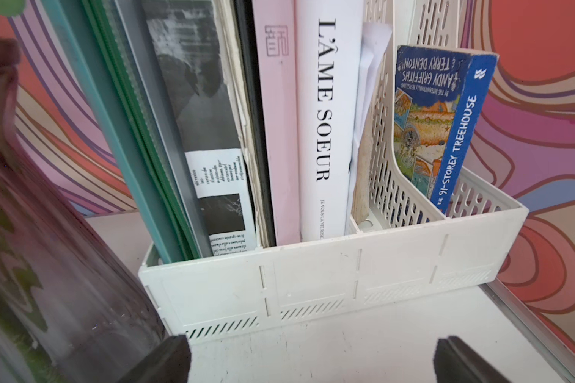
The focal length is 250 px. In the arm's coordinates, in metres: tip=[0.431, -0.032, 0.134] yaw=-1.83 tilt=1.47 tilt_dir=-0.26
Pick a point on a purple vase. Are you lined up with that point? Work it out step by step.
Purple vase: at (62, 321)
Spot straight below the gripper: below the image
Gap right in the image ≈ -0.148 m
Gap up in the image ≈ 0.037 m
Image right, in the arm's axes = (cos(yaw), sin(yaw)) = (cos(-1.83), sin(-1.83)) = (-0.256, -0.967)
Image up, in the arm's axes = (-sin(yaw), cos(yaw)) = (0.967, -0.256)
Move = gap right * image right + gap up * image up = -0.148 * (-0.256, -0.967) + 0.037 * (0.967, -0.256) = (0.074, 0.134) m
Goal = tip + move = (0.431, -0.032) + (0.074, 0.134) = (0.505, 0.102) m
Distance to move = sqrt(0.074^2 + 0.134^2) = 0.153 m
Lined up (within 0.02 m)? 0.153 >= 0.02, so no
